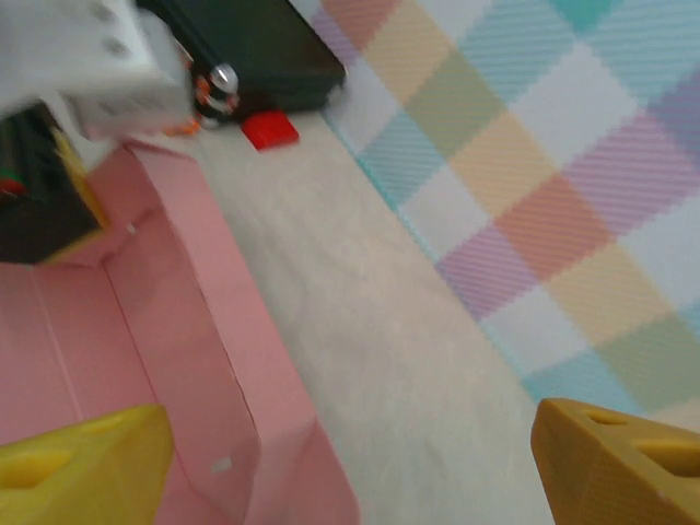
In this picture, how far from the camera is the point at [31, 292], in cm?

22.2

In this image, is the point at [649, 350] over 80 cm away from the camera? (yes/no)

no

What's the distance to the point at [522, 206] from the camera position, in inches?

18.2

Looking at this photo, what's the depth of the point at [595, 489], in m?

0.072

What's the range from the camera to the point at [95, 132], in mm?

163

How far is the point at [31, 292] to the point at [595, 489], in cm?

25.6

